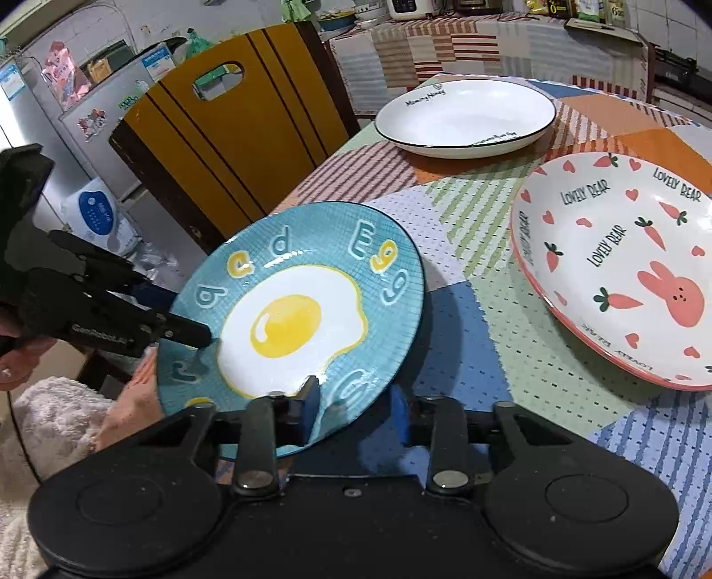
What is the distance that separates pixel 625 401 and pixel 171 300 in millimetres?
327

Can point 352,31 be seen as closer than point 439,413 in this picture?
No

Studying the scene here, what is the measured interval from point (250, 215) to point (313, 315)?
1.241 feet

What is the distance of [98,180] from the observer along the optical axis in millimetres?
1037

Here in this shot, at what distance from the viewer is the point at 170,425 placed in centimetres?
7.6

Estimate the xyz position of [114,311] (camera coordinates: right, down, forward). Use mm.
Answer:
(-134, 1, 153)

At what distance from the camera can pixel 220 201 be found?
484 mm

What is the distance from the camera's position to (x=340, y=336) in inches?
8.17

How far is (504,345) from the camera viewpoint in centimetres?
17.4

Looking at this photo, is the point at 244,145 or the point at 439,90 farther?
the point at 244,145

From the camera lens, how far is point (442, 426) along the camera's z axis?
8.0cm

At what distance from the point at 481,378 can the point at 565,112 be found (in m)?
0.37

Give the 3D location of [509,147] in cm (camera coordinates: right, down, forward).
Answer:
(13.7, -14.1, 24.1)

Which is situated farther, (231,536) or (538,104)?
(538,104)

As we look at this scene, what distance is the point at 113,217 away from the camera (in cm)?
113.5

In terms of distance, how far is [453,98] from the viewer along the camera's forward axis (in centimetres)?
35.2

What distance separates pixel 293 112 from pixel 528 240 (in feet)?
1.64
